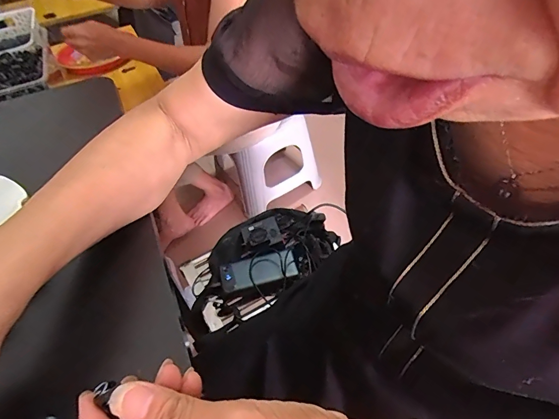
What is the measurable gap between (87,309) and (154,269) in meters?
0.06

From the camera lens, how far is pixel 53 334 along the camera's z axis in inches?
11.99

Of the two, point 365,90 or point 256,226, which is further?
point 256,226

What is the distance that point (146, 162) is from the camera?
316mm

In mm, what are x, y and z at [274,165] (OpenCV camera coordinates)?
(-14, -137, 1194)

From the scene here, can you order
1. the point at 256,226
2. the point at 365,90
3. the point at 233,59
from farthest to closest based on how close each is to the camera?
the point at 256,226
the point at 233,59
the point at 365,90

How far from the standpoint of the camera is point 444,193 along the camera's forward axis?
8.80 inches

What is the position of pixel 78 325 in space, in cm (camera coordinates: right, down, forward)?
(-16.2, 9.4, 31.9)

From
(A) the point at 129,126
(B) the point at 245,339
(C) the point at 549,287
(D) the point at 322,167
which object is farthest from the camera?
(D) the point at 322,167

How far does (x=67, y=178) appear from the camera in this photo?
0.29 m

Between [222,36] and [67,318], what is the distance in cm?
25.2

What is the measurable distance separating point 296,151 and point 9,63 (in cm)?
74.7

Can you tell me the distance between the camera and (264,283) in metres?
0.76

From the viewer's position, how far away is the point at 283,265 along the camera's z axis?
752 mm

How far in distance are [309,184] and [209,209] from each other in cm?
33.9

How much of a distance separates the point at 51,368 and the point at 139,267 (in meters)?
0.10

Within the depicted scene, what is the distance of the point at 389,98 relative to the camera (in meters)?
0.10

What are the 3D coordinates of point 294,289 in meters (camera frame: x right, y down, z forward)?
(0.022, 0.111, 0.536)

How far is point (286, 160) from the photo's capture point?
121.0 cm

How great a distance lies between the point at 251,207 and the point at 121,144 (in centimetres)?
92.4

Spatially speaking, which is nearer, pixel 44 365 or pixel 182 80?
pixel 44 365

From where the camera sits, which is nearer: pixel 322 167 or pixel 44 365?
pixel 44 365

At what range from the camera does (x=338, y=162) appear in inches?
52.95
